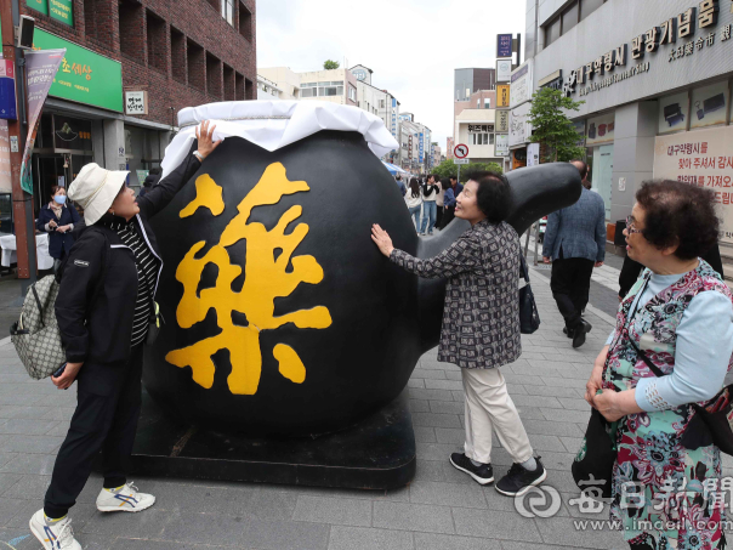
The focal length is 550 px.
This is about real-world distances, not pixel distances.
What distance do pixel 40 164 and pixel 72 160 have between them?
3.13ft

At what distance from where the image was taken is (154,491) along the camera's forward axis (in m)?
3.02

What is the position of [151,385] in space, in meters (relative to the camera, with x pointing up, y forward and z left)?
(-0.65, 3.29, 1.28)

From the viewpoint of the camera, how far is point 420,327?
3505 millimetres

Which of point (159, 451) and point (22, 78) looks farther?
point (22, 78)

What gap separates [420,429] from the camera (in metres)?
3.82

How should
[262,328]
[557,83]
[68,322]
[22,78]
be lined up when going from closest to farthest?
[68,322]
[262,328]
[22,78]
[557,83]

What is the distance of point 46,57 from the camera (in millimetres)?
7476

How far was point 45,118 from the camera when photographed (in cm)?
1199

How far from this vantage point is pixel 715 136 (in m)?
9.99

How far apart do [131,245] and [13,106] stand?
6.38m

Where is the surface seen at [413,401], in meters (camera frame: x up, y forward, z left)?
(-0.98, 4.32, -0.36)

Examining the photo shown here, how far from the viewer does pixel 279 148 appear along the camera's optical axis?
3028mm

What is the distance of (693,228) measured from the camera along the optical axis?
172cm

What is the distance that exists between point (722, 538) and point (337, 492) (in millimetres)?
1806

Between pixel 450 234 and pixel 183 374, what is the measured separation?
1817 millimetres

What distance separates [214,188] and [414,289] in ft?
4.31

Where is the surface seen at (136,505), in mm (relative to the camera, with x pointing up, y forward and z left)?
(-1173, 2829, 1169)

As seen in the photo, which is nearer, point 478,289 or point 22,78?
point 478,289

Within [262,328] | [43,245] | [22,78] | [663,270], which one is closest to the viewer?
[663,270]

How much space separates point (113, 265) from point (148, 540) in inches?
51.3

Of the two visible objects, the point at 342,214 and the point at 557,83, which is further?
the point at 557,83

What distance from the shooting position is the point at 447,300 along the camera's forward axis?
3027mm
